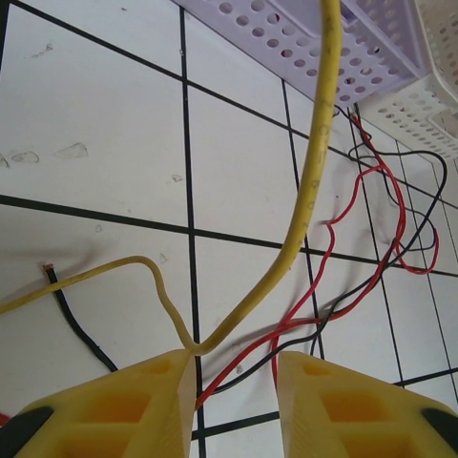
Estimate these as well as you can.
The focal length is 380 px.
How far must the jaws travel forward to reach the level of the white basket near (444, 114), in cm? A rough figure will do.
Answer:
32 cm
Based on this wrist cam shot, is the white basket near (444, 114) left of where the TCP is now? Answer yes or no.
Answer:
no
